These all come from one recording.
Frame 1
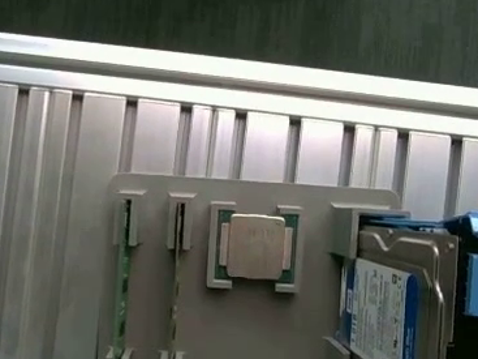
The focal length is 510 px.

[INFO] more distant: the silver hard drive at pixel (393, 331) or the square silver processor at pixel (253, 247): The square silver processor.
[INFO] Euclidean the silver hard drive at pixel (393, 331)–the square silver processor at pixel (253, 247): 109mm.
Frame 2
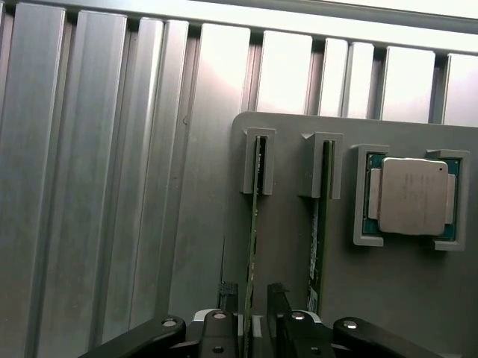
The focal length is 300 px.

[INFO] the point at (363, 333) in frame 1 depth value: 317mm.
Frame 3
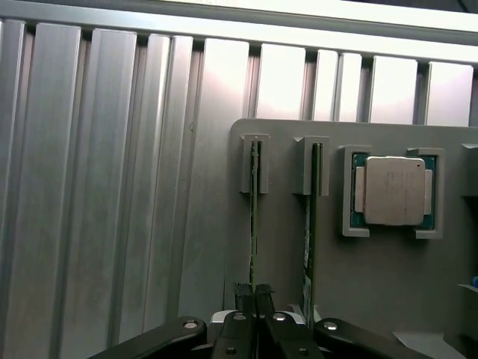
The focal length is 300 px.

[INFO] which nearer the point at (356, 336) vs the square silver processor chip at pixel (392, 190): The point at (356, 336).
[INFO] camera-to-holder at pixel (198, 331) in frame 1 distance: 357mm.
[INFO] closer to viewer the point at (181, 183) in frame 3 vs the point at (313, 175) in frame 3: The point at (313, 175) in frame 3.
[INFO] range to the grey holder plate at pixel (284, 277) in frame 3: 196mm.
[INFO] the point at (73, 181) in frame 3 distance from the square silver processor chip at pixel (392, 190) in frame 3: 214mm.
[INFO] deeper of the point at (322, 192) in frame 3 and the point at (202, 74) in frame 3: The point at (202, 74) in frame 3.
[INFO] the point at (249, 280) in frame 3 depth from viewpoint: 189mm.
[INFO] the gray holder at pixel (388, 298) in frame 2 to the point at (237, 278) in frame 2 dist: 92mm.
